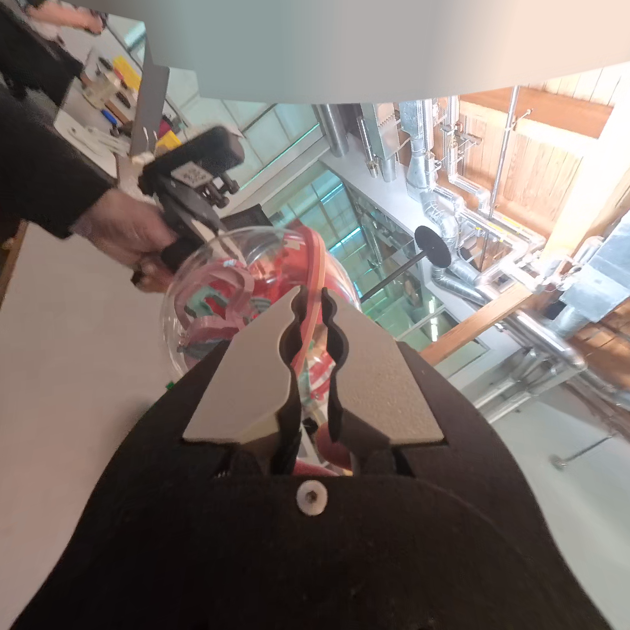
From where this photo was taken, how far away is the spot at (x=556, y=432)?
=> approximately 3.65 m
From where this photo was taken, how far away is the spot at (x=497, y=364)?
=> approximately 3.73 m
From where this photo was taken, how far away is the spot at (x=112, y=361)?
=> approximately 0.42 m
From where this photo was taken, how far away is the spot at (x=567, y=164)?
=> approximately 2.45 m
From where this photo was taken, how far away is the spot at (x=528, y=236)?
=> approximately 2.81 m
